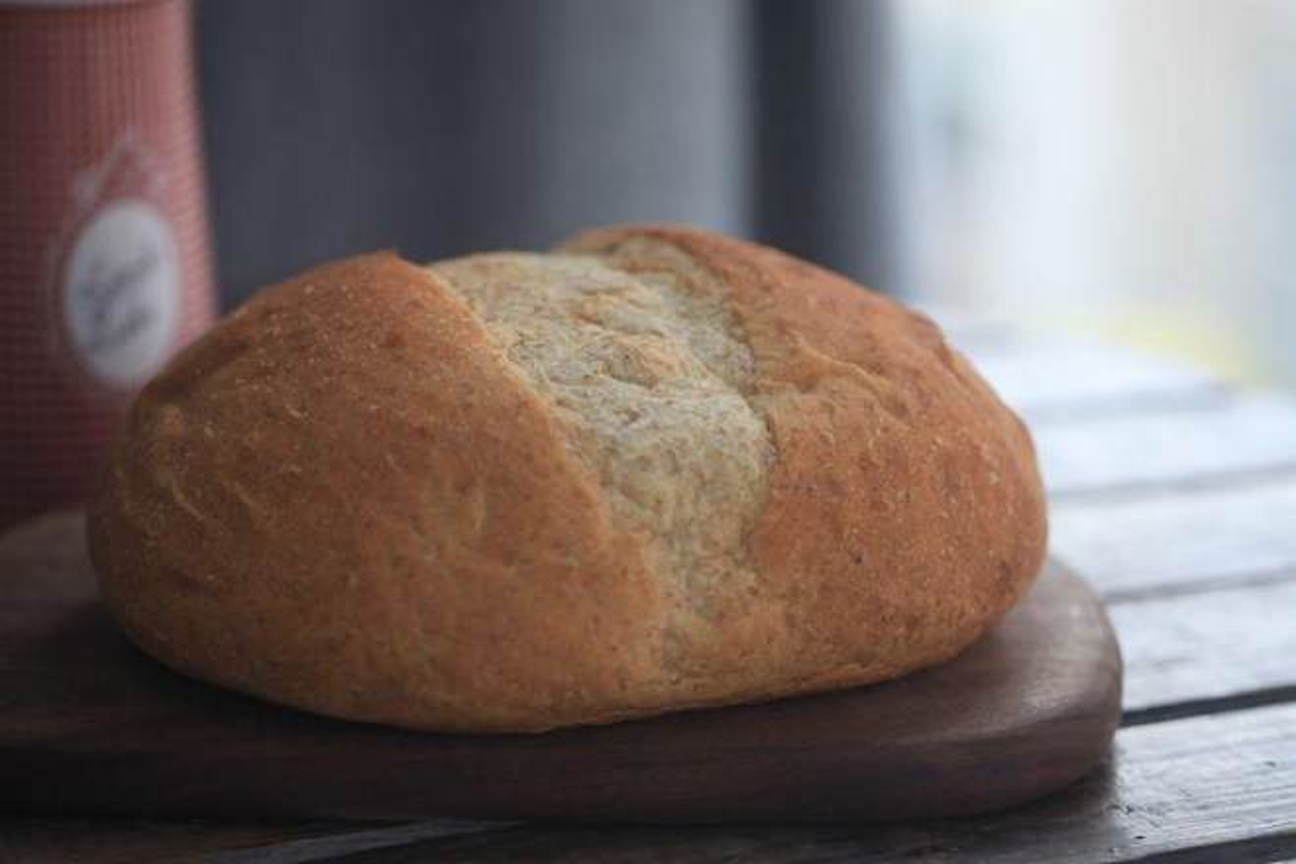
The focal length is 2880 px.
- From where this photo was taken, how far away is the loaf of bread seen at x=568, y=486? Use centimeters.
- about 66.2 cm
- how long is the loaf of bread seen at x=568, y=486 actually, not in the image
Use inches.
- about 8.7 in
